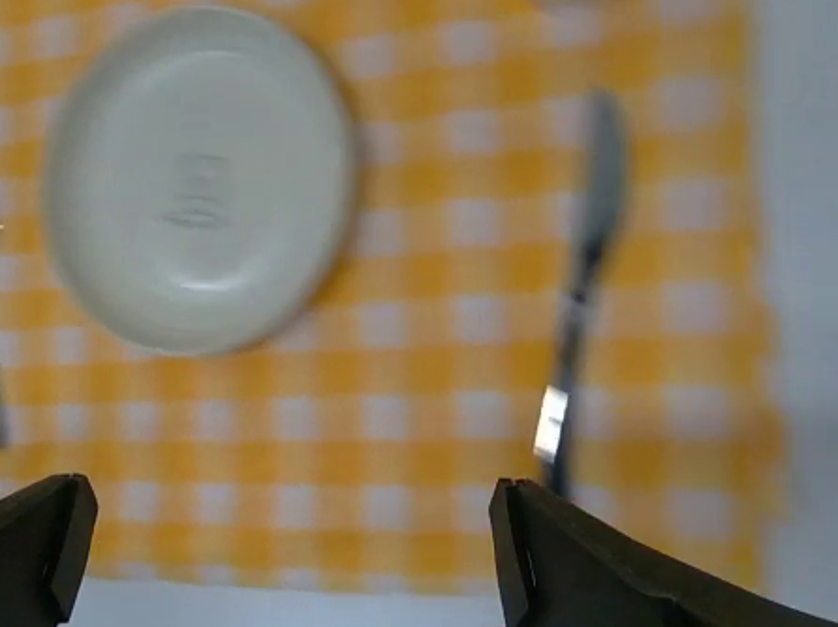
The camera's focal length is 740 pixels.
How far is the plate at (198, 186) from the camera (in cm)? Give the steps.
Physical span ≈ 20.0 cm
Opposite edges: (175, 354), (224, 8)
Span in pixels = √((224 - 175)² + (354 - 8)²) = 349 px
Depth = focal length · physical span / span in pixels = 740 · 20.0 / 349 = 42.4 cm
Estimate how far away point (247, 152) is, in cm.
42.9
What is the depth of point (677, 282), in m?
0.358
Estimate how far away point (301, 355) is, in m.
0.422
